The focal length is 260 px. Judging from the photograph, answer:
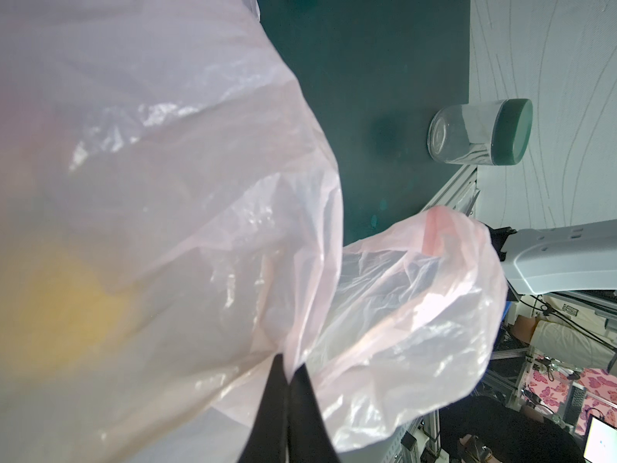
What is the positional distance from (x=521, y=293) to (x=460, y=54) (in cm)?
36.1

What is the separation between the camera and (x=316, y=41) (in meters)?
0.242

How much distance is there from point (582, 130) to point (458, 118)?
0.834 ft

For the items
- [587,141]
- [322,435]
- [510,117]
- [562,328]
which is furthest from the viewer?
[562,328]

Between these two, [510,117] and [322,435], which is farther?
[510,117]

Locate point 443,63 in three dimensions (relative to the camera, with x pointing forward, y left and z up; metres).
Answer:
(0.416, -0.207, 0.244)

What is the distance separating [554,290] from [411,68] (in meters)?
0.308

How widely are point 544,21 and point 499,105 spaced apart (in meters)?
0.199

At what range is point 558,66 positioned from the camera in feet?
1.475

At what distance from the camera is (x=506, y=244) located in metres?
0.354

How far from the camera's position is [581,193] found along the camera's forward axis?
1.717 feet

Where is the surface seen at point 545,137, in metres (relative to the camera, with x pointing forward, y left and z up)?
(0.510, -0.432, 0.161)

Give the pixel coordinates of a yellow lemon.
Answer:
[40, 305]

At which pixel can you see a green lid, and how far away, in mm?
(513, 132), 352 mm

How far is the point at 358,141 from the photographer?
317mm

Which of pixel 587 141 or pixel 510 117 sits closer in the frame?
pixel 510 117

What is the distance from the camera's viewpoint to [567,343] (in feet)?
3.615

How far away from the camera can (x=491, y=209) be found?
65.0 cm

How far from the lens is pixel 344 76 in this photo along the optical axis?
27.7 centimetres
